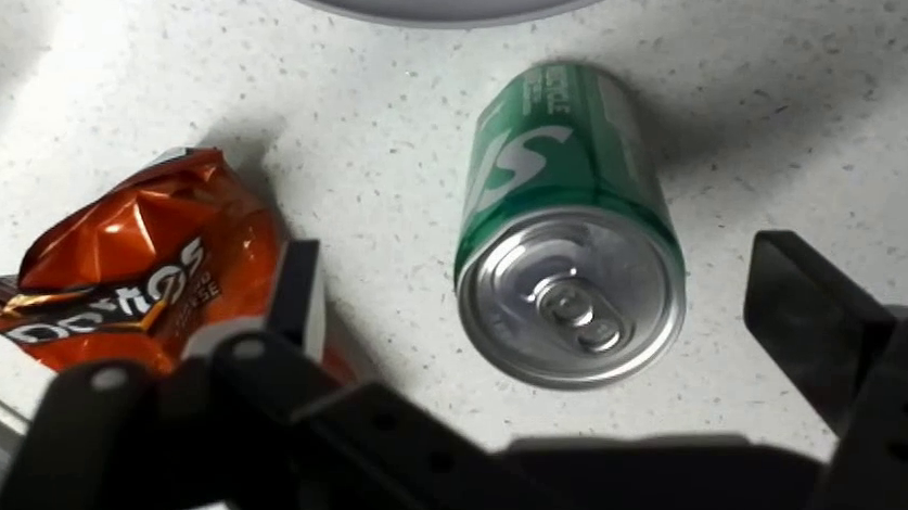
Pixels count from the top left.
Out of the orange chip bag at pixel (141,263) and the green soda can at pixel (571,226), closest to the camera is the green soda can.
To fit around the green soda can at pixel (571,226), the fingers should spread 5.3 cm.
